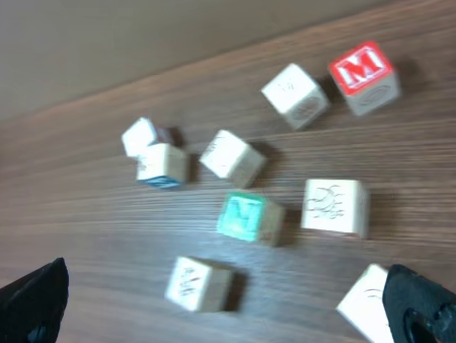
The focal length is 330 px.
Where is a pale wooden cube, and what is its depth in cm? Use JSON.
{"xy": [201, 280], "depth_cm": 22.4}
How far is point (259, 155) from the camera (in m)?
0.26
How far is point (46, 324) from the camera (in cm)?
8.4
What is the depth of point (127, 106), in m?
0.40
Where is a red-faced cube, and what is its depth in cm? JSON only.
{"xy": [363, 72], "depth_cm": 21.1}
